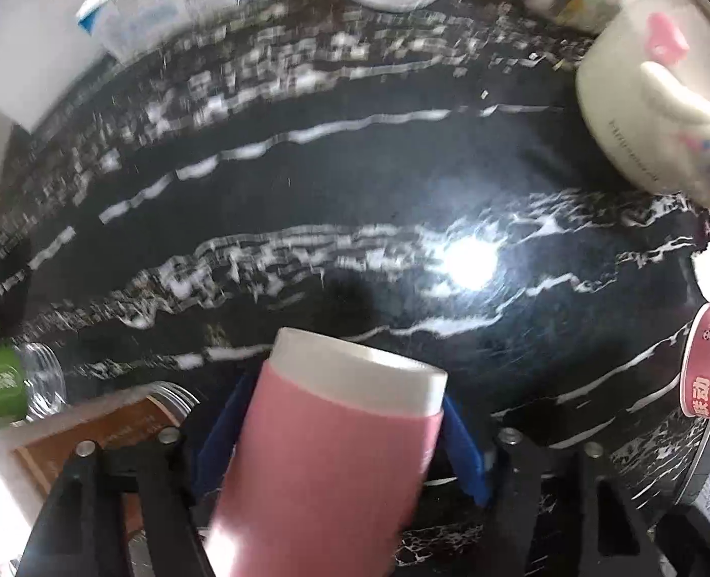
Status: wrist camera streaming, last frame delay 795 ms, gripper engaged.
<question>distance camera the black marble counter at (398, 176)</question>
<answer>~136 millimeters</answer>
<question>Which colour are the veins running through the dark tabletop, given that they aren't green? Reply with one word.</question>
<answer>White</answer>
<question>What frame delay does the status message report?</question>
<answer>795 ms</answer>
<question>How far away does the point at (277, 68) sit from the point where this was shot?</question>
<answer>~143 millimeters</answer>
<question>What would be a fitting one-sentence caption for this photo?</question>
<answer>A gripper holds a pink container with a pale top over a dark, white-veined surface.</answer>
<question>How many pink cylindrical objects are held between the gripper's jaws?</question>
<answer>Just one</answer>
